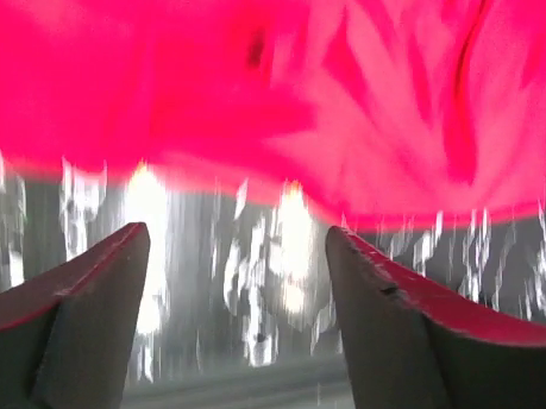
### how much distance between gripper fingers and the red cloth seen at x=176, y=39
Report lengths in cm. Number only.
15.7

